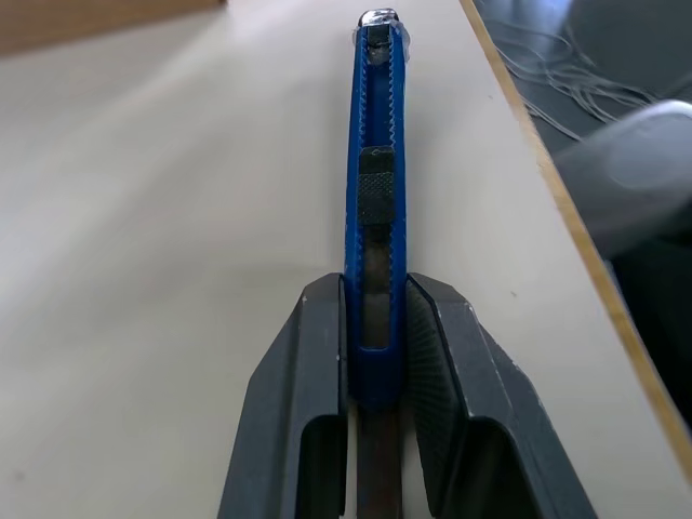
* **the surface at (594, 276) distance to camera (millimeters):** 108
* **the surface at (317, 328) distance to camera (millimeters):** 71
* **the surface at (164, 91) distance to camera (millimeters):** 170
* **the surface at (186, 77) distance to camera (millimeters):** 174
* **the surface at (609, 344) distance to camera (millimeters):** 101
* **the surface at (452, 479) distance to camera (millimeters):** 63
